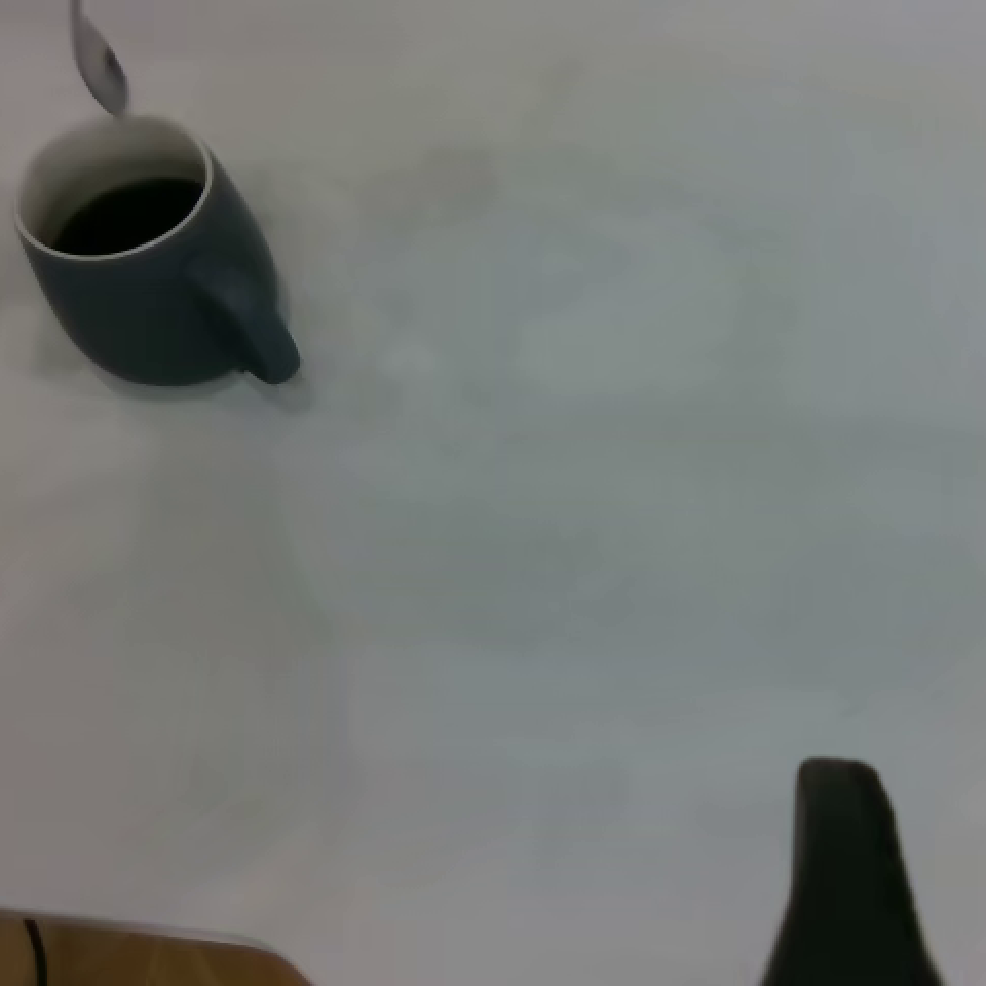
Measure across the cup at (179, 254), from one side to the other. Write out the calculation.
Physical span ≈ 9.6 cm
Edges: (56, 316), (254, 217)
Apparent span = √((254 - 56)² + (316 - 217)²) = 221 px
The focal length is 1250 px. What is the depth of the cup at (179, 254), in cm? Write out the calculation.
Depth = focal length · physical span / apparent span = 1250 · 9.6 / 221 = 54.3 cm
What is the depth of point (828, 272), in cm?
62.5
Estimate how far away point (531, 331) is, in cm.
60.3
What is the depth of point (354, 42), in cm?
69.7
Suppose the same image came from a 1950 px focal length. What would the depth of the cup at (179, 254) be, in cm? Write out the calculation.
Depth = focal length · physical span / apparent span = 1950 · 9.6 / 221 = 84.7 cm
